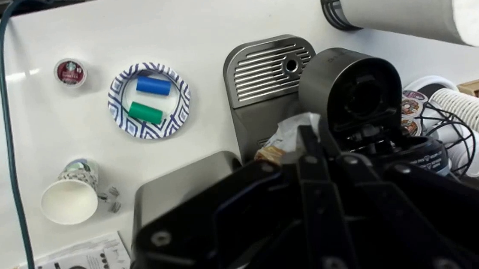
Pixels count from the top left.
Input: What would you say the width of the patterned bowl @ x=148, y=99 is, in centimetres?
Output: Around 14.8cm.
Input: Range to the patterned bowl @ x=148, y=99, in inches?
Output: Around 24.7in.
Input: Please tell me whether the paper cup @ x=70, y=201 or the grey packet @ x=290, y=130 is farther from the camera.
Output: The paper cup.
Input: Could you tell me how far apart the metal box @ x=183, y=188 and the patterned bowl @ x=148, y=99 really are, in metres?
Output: Around 0.191m.
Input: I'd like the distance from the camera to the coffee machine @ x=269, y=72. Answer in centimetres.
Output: Around 65.4cm.
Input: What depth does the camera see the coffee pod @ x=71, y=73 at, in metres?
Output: Around 0.537m.
